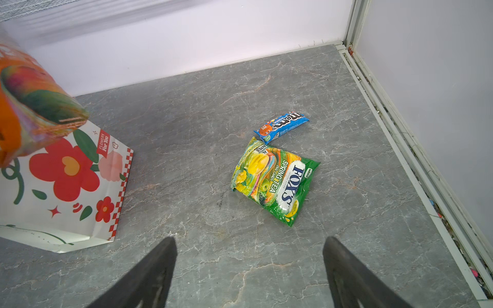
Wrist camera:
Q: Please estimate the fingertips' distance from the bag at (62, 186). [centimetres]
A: 34.5cm.
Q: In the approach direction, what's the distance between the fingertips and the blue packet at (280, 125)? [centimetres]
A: 30.1cm.
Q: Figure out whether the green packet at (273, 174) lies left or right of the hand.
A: Right.
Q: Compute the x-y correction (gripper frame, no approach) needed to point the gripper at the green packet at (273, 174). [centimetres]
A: Right 4.8cm / down 10.0cm.
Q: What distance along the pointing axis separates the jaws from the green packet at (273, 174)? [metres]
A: 0.207m.
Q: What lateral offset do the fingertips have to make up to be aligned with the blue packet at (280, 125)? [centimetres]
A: Right 7.3cm.
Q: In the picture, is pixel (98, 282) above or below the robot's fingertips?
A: Below.
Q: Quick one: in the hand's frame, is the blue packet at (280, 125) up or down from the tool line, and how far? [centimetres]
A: Down 4.2cm.
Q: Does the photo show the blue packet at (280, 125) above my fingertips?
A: Yes.
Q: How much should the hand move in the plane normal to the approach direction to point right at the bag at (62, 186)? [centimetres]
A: Left 29.3cm / down 8.6cm.
